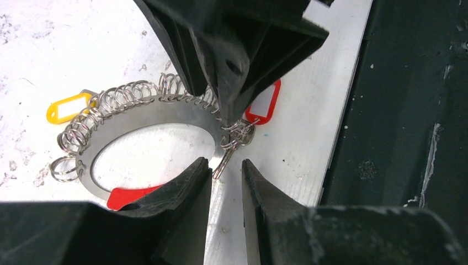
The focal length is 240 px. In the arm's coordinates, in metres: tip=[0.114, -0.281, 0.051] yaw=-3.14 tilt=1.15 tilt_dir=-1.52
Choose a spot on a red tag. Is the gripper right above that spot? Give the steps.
Red tag: pixel (260, 110)
Where the gripper would land: (231, 170)
Error right in the image ≈ 0.023 m
Error up in the image ≈ 0.049 m
Image right, in the arm's axes = (cos(yaw), sin(yaw)) = (cos(-3.14), sin(-3.14)) = (-1.000, -0.002)
Image up, in the arm's axes = (-sin(yaw), cos(yaw)) = (0.002, -1.000)
Move = error right × image right + error up × image up = 0.023 × (-1.000, -0.002) + 0.049 × (0.002, -1.000) = (-0.023, -0.049) m
Goal = tip + move = (0.114, -0.281) + (-0.023, -0.049) = (0.091, -0.330) m
Length of the move = √((-0.023)² + (-0.049)²) = 0.054 m
Lined up (within 0.02 m)? 0.054 ≥ 0.02, so no
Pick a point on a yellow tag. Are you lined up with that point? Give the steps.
Yellow tag: pixel (65, 109)
Where the gripper would land: (231, 170)
Error right in the image ≈ -0.155 m
Error up in the image ≈ 0.056 m
Image right, in the arm's axes = (cos(yaw), sin(yaw)) = (cos(-3.14), sin(-3.14)) = (-1.000, -0.002)
Image up, in the arm's axes = (-sin(yaw), cos(yaw)) = (0.002, -1.000)
Move = error right × image right + error up × image up = -0.155 × (-1.000, -0.002) + 0.056 × (0.002, -1.000) = (0.155, -0.056) m
Goal = tip + move = (0.114, -0.281) + (0.155, -0.056) = (0.269, -0.337) m
Length of the move = √(0.155² + (-0.056)²) = 0.165 m
Lined up (within 0.02 m)? 0.165 ≥ 0.02, so no
